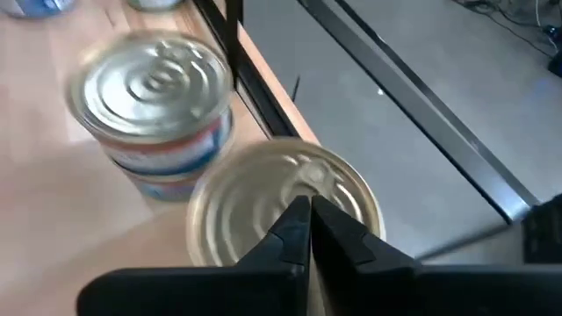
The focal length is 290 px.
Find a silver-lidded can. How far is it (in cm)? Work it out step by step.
Pixel: (149, 89)
Opposite edges: (68, 103), (229, 103)
Span in the image = 229 - 68 = 161 px
Actual span ≈ 8.3 cm
Depth = focal length × actual span / span in the image = 290 × 8.3 / 161 = 15.0 cm
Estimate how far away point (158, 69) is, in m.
0.169
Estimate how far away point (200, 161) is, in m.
0.172
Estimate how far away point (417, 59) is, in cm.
176.9
